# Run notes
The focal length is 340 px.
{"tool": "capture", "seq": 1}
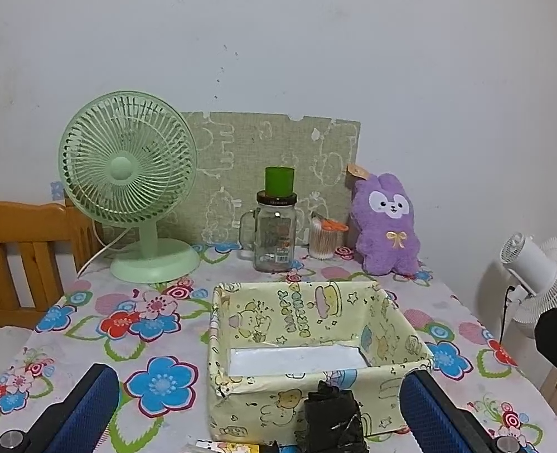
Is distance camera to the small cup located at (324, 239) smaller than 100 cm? Yes.
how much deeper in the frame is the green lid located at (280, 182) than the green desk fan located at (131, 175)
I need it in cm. 13.4 cm.
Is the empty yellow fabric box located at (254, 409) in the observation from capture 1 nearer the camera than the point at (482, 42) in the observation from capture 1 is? Yes.
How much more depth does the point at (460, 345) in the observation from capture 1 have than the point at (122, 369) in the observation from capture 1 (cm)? 8.2 cm.
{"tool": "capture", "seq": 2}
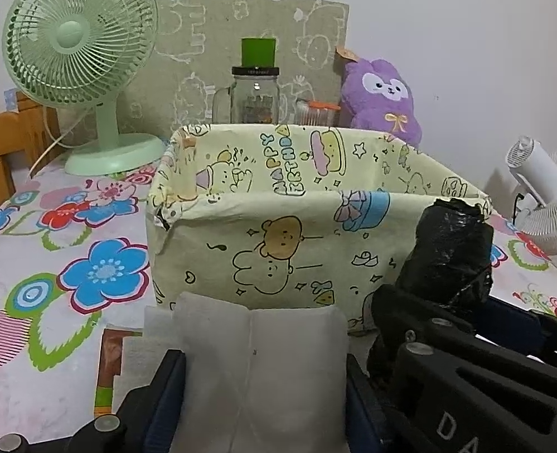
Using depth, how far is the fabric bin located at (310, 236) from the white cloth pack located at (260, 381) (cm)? 8.5 cm.
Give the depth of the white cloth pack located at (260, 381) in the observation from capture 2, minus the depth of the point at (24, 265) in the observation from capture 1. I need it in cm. -58.0 cm.
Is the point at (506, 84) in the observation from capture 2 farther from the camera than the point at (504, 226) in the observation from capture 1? No.
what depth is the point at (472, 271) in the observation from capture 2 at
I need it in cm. 13.0 cm.
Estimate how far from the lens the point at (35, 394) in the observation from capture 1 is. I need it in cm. 28.8 cm.
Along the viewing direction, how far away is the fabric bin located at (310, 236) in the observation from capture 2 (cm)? 16.9 cm.
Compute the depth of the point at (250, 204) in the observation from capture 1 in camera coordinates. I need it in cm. 73.9 cm.
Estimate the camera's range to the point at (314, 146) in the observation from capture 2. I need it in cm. 30.1 cm.
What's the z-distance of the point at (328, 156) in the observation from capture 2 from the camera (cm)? 30.6 cm.
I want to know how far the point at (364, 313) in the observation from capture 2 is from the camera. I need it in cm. 20.4 cm.
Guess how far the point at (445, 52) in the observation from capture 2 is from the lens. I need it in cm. 62.2 cm.
